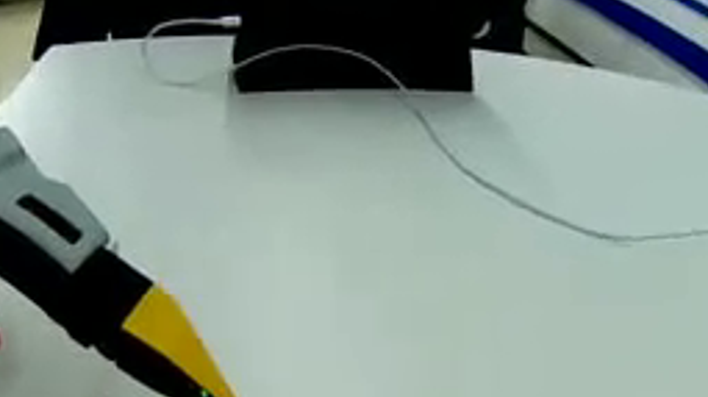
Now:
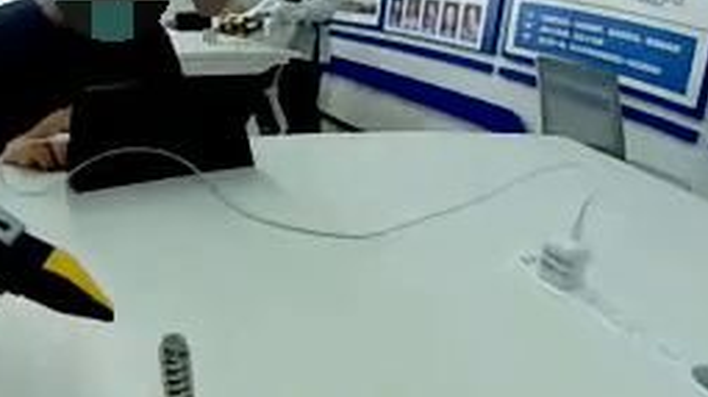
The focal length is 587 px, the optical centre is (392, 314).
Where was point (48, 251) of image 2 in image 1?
[140, 287]
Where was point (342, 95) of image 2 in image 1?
[547, 4]
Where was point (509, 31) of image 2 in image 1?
out of view
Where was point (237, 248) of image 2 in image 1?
[447, 226]
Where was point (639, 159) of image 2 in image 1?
out of view
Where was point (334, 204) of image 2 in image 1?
[573, 174]
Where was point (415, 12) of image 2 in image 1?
out of view
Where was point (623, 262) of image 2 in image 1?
out of view
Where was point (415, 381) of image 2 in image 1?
out of view
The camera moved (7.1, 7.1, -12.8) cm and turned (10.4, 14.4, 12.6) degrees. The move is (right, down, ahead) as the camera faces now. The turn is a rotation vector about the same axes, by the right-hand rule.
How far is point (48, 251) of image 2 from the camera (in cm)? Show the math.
Match in image 1: (140, 287)
Lens distortion: too large to triangulate
Estimated depth: about 26.5 cm
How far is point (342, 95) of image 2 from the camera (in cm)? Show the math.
Match in image 1: (547, 4)
Lens distortion: too large to triangulate
Estimated depth: about 418.1 cm
